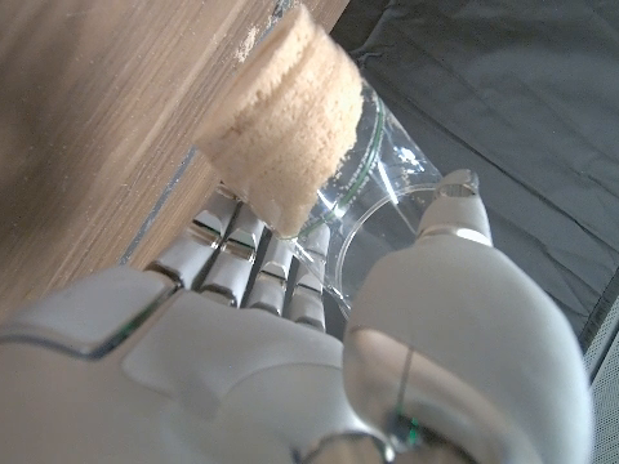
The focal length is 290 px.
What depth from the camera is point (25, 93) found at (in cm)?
12.8

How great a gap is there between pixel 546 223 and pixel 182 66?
0.787 m

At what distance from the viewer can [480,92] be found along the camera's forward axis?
659 millimetres

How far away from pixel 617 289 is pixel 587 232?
14.5 centimetres

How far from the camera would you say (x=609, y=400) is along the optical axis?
1103mm

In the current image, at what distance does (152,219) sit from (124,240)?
0.135 feet

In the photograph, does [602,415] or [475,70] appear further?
[602,415]

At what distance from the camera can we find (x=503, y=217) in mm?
665

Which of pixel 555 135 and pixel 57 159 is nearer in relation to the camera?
pixel 57 159

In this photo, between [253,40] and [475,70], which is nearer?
[253,40]

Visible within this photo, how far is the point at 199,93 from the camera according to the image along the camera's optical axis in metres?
0.264

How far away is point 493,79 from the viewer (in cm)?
66.2

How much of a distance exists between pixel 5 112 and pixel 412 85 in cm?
67.6

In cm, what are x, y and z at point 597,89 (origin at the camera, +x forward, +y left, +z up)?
(68.5, -65.1, 29.6)

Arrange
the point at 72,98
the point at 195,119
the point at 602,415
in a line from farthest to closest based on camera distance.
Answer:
the point at 602,415 → the point at 195,119 → the point at 72,98

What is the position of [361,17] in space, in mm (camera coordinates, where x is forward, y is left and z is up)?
(636, -111, 425)

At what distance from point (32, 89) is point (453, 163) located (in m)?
0.691

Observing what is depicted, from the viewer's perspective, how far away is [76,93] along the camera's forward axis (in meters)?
0.151

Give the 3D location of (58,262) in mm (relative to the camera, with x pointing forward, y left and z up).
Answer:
(208, 189, -21)

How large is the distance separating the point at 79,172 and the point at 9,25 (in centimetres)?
8.6

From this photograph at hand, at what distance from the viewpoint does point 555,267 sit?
0.678m

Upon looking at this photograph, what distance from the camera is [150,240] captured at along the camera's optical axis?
0.335 metres

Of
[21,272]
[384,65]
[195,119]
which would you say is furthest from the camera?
[384,65]
